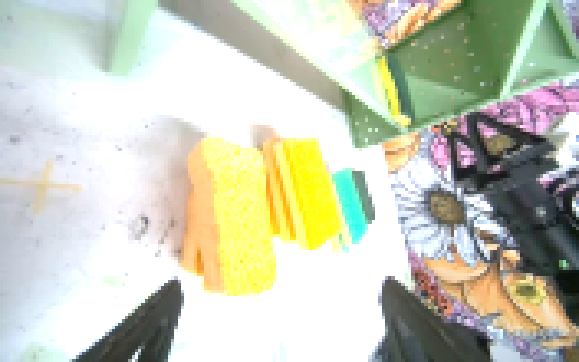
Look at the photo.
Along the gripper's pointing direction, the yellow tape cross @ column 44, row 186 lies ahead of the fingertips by 2.1 inches.
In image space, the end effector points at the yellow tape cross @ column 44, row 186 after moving up.
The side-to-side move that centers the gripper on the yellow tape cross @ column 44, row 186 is 5.9 inches left.
